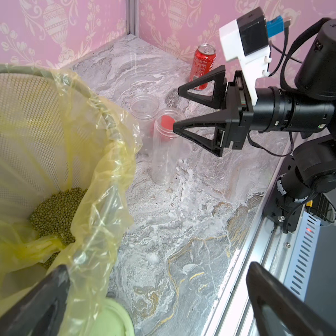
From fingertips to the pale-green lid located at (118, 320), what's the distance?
The pale-green lid located at (118, 320) is 16.6 centimeters away.
